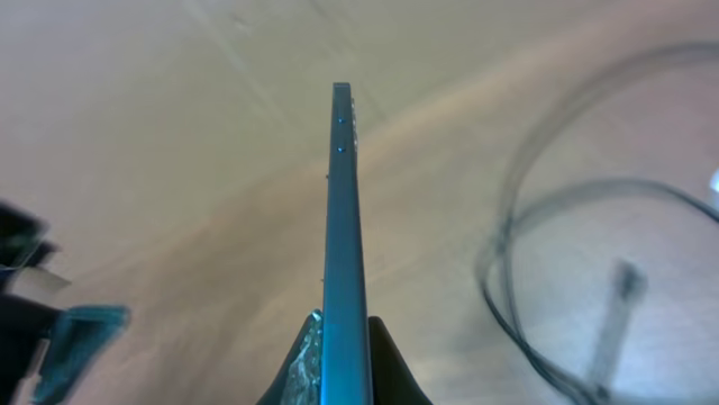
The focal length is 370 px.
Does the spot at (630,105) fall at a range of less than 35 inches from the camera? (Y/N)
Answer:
Y
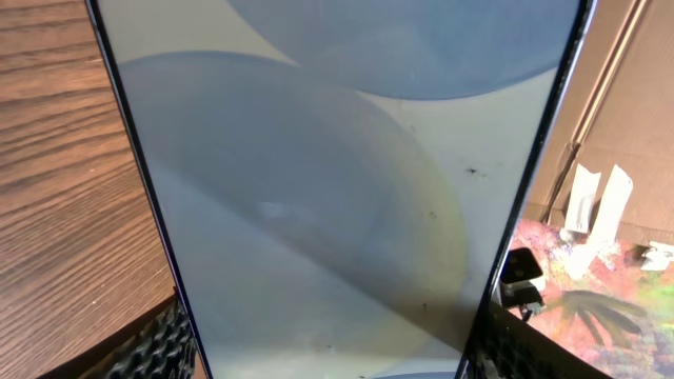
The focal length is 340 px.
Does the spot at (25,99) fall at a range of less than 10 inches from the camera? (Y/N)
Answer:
Y
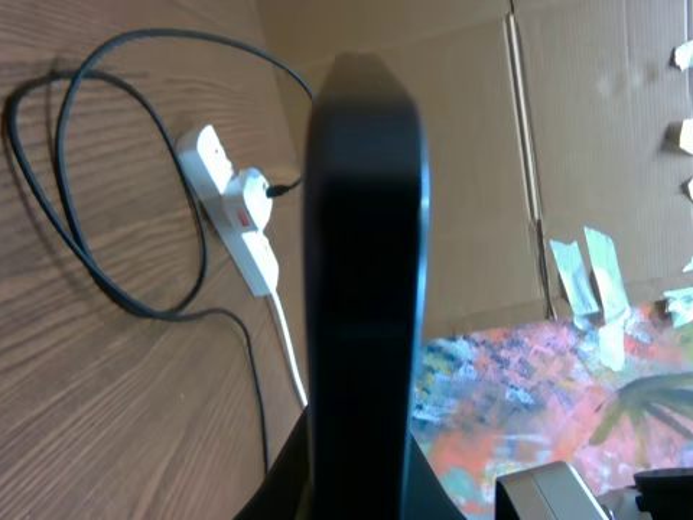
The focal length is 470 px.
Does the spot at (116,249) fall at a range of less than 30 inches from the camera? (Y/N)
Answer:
Y
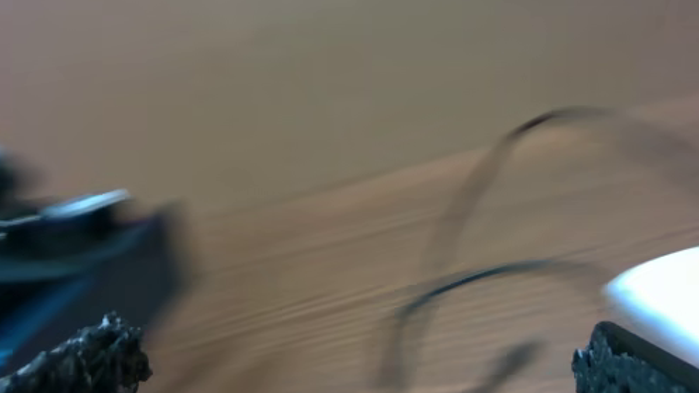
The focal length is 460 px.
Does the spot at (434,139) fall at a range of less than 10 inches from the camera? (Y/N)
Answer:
N
